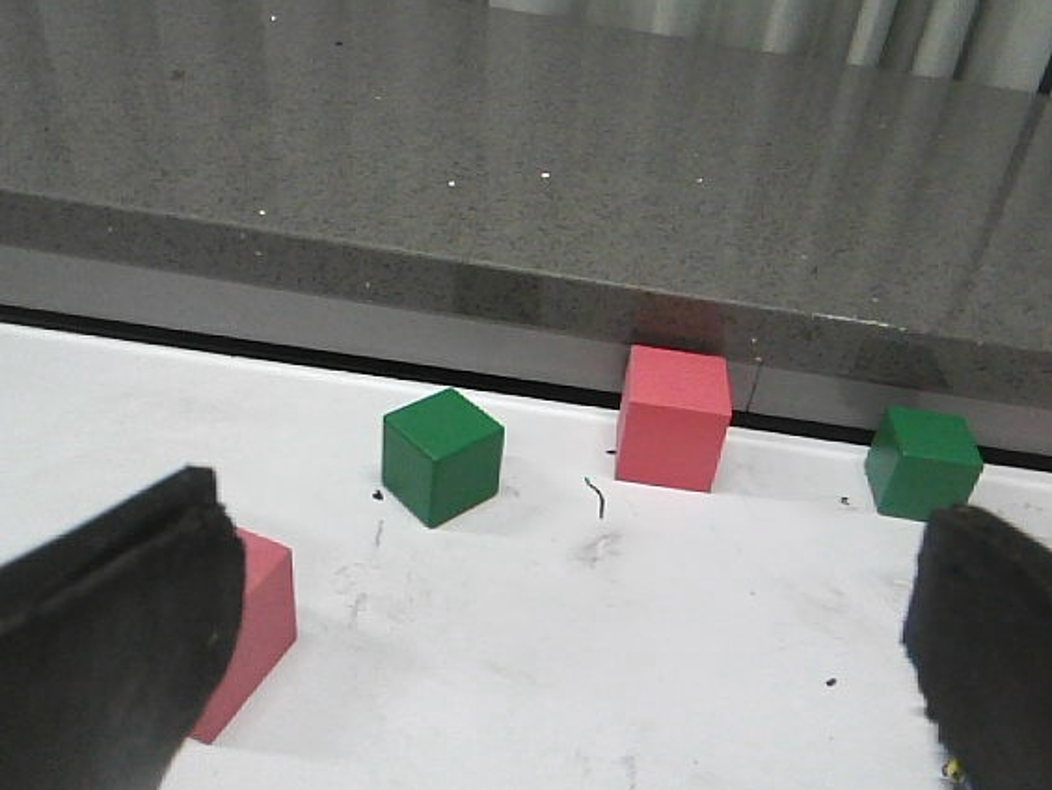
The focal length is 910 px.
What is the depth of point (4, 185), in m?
0.547
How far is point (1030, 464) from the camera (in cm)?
61.2
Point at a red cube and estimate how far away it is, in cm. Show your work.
Location: (263, 617)
Edges: (237, 713), (274, 540)
Apparent span = √((274 - 237)² + (713 - 540)²) = 177 px
Actual span ≈ 7.3 cm
Distance from the camera = focal length · actual span / apparent span = 910 · 7.3 / 177 = 37.5 cm
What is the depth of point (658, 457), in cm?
53.2
